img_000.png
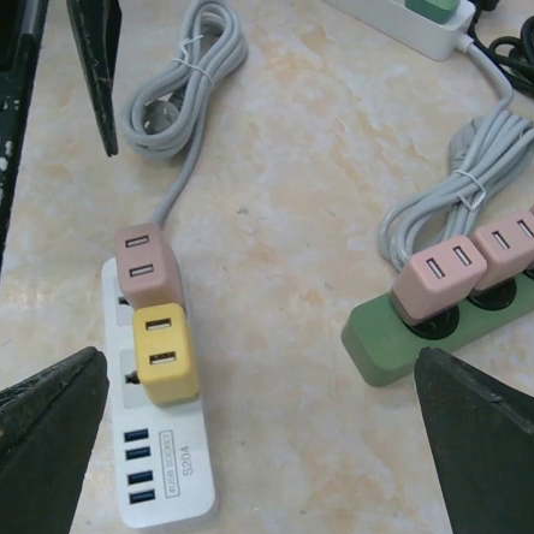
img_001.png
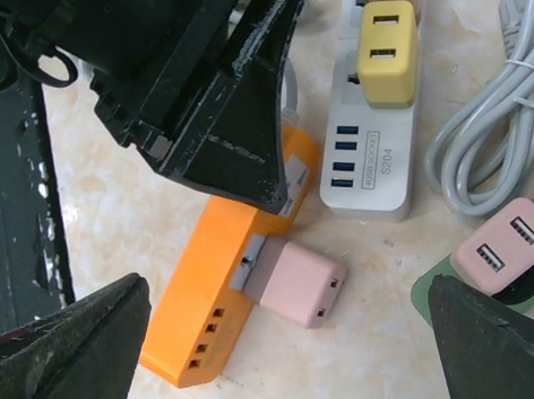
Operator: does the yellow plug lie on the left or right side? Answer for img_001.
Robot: right
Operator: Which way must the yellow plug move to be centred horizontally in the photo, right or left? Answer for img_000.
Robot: right
